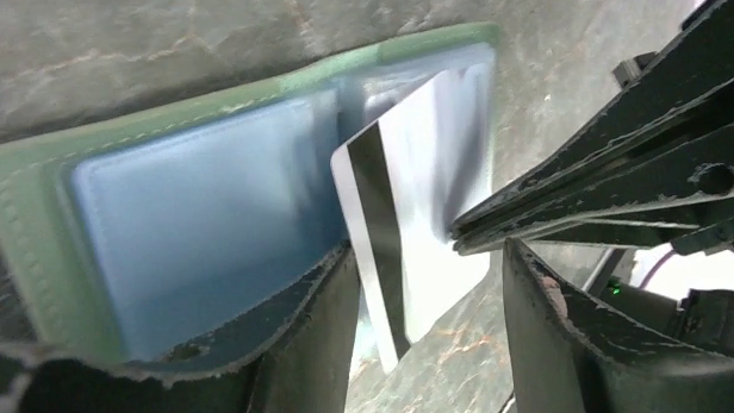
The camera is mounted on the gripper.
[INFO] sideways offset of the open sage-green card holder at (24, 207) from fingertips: left by 2.8 in
